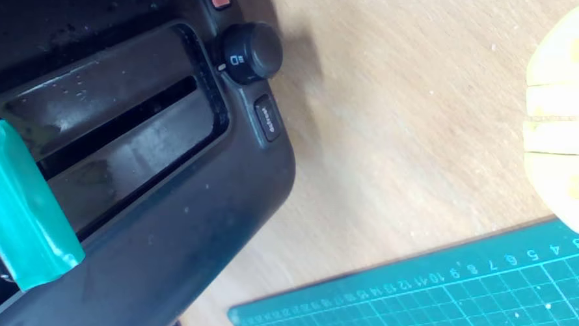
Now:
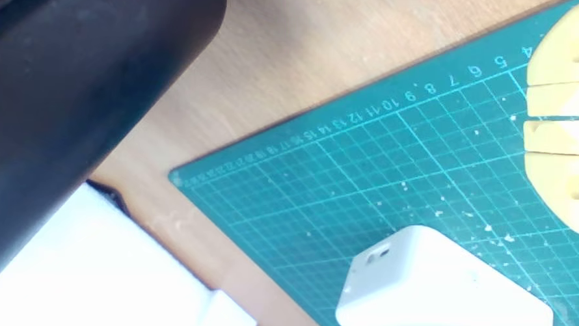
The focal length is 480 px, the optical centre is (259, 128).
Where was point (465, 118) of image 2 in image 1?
[505, 301]
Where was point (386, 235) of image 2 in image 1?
out of view
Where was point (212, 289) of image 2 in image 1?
out of view
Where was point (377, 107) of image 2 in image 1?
[425, 278]
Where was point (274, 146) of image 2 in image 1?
[329, 300]
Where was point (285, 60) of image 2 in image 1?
[342, 225]
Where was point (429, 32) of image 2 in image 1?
[467, 220]
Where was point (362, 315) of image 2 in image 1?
out of view
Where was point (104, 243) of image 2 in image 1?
out of view
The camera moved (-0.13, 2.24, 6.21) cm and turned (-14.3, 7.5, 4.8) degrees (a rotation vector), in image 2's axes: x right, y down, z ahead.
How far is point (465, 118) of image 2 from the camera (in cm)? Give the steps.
In image 1: (505, 301)
Lens distortion: small
Corrected for the turn = (505, 301) rotated by (14.3, -7.5, -4.8) degrees = (428, 153)
Shift in x = 428 - 465 = -37 px
Pixels from centre = 428 - 259 = 169 px
Depth = (focal length * move right - pixels from centre * move ahead) / shift = (480 * (-0.13) - 169 * 6.21) / (-37) = (-62.4 - 1049.49) / (-37) = -1111.89 / (-37) = 30.1 cm
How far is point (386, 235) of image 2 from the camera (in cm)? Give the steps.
In image 1: out of view, so can't triangulate
Depth: about 41.4 cm
